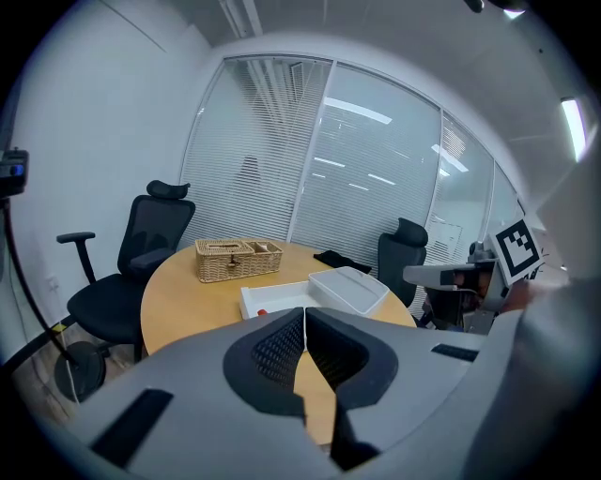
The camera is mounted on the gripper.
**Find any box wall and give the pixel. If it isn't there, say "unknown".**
x=277, y=299

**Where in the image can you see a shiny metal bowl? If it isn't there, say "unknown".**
unknown

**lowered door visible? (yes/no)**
no

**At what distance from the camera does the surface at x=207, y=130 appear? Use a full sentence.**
The camera is separated from the surface at x=207, y=130 by 87 cm.

